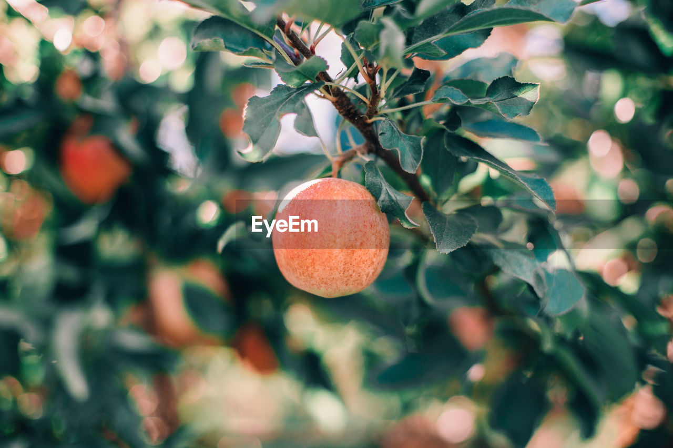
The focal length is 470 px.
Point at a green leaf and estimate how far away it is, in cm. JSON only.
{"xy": [502, 167], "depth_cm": 27.3}
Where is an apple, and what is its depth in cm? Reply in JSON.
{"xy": [334, 238], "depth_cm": 28.3}
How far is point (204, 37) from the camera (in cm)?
25.9
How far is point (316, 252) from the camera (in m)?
0.28
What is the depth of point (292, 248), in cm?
29.1
